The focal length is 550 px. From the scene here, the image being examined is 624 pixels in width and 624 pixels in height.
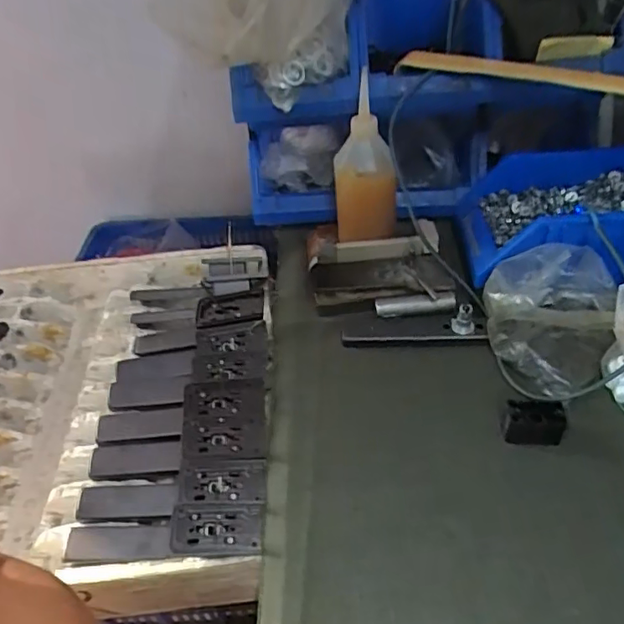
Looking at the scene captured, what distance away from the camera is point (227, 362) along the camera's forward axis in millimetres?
630

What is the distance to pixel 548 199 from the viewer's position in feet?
2.318

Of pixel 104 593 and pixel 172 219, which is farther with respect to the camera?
pixel 172 219

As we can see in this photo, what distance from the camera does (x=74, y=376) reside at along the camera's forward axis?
76.4 centimetres

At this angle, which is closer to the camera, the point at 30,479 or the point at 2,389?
the point at 30,479

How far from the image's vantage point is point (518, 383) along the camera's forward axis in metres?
0.581

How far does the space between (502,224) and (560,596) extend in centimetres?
44.9

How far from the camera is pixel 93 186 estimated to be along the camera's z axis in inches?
48.92

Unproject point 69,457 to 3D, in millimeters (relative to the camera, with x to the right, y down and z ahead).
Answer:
(-264, 160, 605)

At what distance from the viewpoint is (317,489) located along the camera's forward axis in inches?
19.07

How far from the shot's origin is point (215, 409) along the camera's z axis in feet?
1.922

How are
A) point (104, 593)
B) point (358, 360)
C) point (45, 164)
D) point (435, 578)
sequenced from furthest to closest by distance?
point (45, 164)
point (358, 360)
point (104, 593)
point (435, 578)

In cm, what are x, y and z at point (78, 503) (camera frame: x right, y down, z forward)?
(-24.0, 19.8, 56.7)

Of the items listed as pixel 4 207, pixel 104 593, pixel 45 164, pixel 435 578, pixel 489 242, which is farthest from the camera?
pixel 4 207

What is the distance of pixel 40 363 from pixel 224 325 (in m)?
0.280

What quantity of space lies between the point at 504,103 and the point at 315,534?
0.569m

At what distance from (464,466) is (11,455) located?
51.9 cm

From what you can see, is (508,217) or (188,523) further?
(508,217)

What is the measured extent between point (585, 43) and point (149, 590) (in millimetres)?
752

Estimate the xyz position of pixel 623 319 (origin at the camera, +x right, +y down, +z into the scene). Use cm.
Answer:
(31.6, 0.8, 54.9)

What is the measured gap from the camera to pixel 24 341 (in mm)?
767

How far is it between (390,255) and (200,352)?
26.2cm

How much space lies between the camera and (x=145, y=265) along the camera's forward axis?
2.753 ft
